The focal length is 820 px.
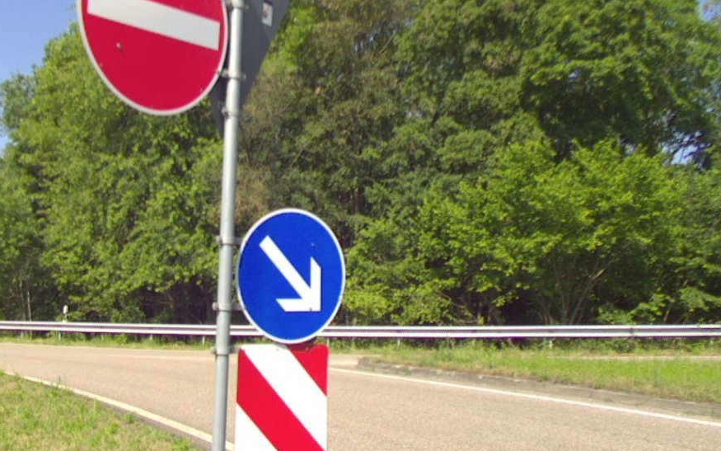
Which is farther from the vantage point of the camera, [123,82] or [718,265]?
[718,265]

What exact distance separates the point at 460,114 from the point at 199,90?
38236mm

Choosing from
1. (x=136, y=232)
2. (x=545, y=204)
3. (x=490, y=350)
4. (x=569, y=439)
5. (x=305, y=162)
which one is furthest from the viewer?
(x=305, y=162)

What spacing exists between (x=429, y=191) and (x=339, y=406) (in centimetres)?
2289

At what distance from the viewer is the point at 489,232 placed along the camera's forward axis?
3077 cm

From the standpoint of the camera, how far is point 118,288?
101 feet

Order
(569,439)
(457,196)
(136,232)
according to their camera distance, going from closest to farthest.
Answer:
(569,439) < (136,232) < (457,196)

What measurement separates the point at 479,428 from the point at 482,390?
12.3 ft

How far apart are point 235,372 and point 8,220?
26176 millimetres

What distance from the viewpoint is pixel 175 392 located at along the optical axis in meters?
11.9

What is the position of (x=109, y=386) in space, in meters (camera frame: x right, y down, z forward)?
(-3.97, 2.47, 12.49)

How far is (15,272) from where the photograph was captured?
1586 inches

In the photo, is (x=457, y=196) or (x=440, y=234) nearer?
(x=440, y=234)

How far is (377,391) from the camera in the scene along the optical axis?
490 inches

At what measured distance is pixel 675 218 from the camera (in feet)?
94.5

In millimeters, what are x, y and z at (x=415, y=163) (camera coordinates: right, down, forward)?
(2204, -2542, 36876)

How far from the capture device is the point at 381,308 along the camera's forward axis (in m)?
30.5

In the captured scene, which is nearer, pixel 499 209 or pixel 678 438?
pixel 678 438

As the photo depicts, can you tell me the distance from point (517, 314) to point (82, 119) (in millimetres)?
20387

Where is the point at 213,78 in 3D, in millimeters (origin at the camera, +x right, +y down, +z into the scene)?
(-657, -635, 3650)

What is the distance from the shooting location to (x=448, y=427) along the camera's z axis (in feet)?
28.8

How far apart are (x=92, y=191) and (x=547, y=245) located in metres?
17.6

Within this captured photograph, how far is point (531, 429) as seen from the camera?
9130 mm
